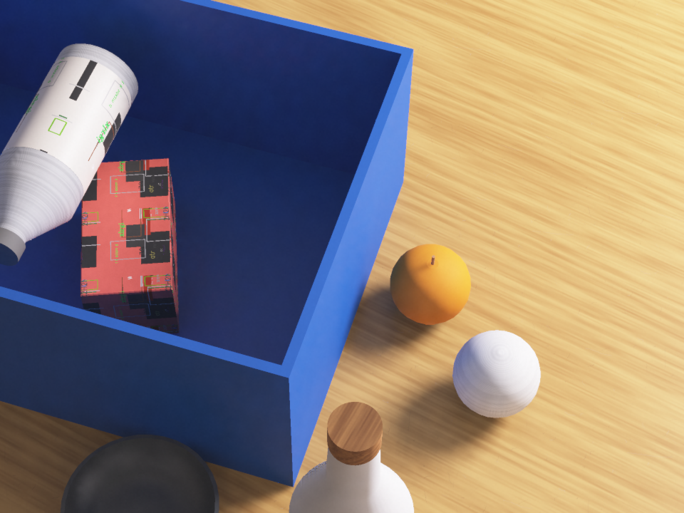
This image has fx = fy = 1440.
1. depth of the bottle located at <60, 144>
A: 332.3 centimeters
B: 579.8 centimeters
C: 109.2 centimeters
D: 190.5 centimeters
C
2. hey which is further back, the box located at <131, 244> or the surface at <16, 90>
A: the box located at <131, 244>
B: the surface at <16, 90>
B
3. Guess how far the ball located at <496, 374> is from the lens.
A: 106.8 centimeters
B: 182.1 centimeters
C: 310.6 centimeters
A
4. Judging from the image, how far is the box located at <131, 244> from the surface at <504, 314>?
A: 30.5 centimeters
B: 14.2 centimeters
A
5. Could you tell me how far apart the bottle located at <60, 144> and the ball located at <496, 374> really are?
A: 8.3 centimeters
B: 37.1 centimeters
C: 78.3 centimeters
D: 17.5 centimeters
B
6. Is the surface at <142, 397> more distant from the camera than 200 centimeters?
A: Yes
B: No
B
